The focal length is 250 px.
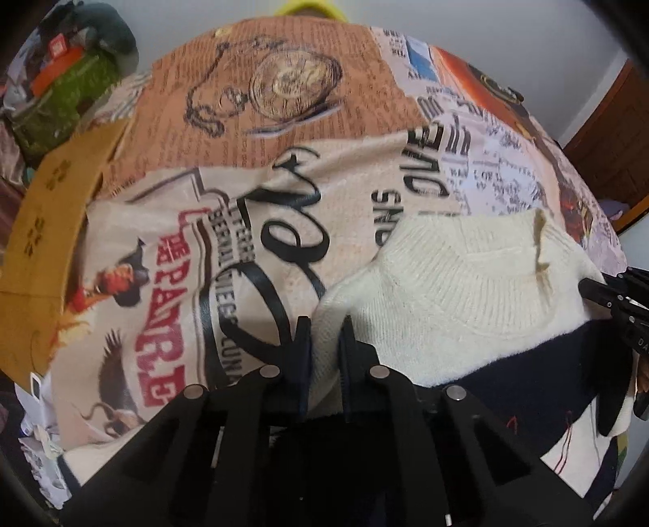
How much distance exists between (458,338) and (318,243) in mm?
109

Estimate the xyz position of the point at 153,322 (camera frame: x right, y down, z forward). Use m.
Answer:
(-0.120, 0.043, 0.142)

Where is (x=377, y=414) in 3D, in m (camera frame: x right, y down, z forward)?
(0.016, 0.047, 0.065)

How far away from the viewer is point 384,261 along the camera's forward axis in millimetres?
146

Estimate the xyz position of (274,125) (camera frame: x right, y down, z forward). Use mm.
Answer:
(-63, -172, 275)

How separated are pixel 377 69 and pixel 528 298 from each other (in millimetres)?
353

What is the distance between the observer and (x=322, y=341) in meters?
0.118

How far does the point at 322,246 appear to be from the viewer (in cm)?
17.1

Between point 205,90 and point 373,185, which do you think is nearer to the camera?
point 373,185

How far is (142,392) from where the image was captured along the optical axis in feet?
0.369

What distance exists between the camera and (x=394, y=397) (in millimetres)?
65

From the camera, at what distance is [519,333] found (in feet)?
0.368

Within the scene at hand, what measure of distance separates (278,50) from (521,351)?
1.459 ft

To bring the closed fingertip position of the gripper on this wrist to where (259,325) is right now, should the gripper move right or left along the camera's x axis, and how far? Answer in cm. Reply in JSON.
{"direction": "left", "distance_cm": 4.0}

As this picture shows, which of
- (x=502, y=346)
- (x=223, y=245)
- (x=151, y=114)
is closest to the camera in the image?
(x=502, y=346)

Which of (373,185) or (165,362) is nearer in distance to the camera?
(165,362)

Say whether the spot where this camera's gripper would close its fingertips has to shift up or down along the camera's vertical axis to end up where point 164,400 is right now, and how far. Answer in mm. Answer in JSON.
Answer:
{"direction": "down", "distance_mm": 53}

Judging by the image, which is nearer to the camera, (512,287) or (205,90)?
(512,287)

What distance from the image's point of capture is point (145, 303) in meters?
0.159

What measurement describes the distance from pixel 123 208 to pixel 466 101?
0.416 metres

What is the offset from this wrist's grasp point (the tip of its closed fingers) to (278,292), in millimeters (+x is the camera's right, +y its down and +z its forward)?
(-30, -15, 29)

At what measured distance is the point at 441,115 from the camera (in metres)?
0.209

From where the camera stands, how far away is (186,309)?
0.150m

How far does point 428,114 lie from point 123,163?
370mm

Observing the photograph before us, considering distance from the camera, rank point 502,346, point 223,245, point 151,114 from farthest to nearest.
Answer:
point 151,114
point 223,245
point 502,346

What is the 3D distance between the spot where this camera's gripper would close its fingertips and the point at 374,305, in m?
0.029

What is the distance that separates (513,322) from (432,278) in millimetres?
60
